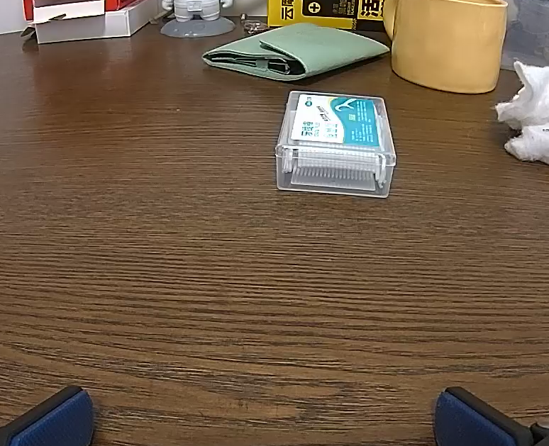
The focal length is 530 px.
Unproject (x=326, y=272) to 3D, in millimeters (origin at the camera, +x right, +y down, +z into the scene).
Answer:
(21, 20, 215)

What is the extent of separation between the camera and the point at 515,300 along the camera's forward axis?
0.658ft

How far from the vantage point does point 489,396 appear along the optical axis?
0.161m

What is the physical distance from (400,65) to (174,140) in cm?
21.7

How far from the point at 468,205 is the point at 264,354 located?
0.143 m

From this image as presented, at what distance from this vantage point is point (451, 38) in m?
0.386

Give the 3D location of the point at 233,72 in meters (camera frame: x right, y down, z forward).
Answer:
(-0.033, -0.126, 0.432)

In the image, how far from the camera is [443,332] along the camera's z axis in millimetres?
187

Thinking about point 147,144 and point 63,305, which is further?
point 147,144

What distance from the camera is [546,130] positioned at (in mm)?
297

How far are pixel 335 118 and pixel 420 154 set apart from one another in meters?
0.062

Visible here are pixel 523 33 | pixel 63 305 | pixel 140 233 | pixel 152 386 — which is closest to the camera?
pixel 152 386

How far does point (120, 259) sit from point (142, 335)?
0.156 feet

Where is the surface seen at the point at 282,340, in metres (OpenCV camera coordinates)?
(0.003, 0.041, 0.183)

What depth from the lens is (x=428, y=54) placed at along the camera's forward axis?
401 millimetres

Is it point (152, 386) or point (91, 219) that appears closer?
point (152, 386)

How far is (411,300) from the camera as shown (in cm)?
20.1

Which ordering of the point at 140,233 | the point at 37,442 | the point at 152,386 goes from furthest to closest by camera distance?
the point at 140,233 → the point at 152,386 → the point at 37,442

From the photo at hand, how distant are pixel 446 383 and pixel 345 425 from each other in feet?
0.129

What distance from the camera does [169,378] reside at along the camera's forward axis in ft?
0.548

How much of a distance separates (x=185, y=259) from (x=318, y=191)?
8.1 cm

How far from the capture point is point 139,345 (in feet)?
0.587

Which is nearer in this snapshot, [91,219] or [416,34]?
[91,219]
